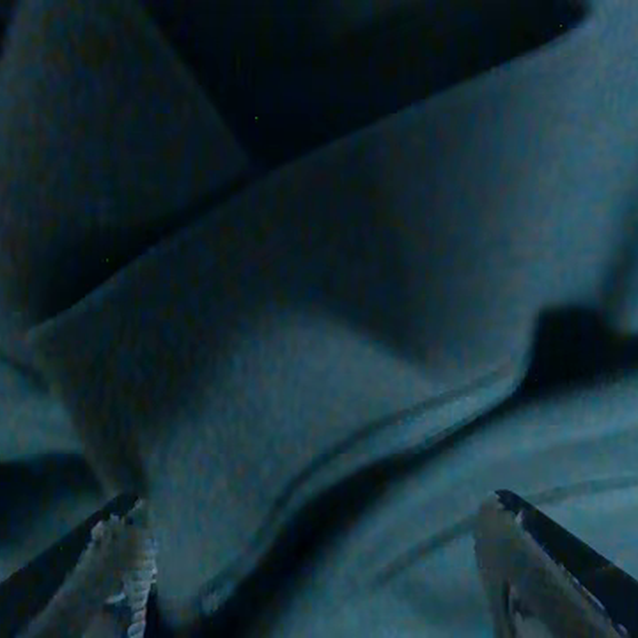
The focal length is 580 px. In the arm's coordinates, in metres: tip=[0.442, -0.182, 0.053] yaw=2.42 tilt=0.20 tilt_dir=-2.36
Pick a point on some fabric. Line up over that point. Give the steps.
Fabric: at (518, 289)
Where the gripper would land: (309, 421)
Error right in the image: about 0.050 m
Error up in the image: about 0.029 m
Image right, in the arm's axes = (cos(yaw), sin(yaw)) = (cos(2.42), sin(2.42)) = (-0.751, 0.661)
Image up, in the arm's axes = (-sin(yaw), cos(yaw)) = (-0.661, -0.751)
Move = error right * image right + error up * image up = 0.050 * (-0.751, 0.661) + 0.029 * (-0.661, -0.751) = (-0.057, 0.011) m
Target = tip + move = (0.442, -0.182) + (-0.057, 0.011) = (0.385, -0.171) m
Distance to move = sqrt((-0.057)^2 + 0.011^2) = 0.058 m
Lined up before moving (within 0.02 m)? 0.058 >= 0.02, so no
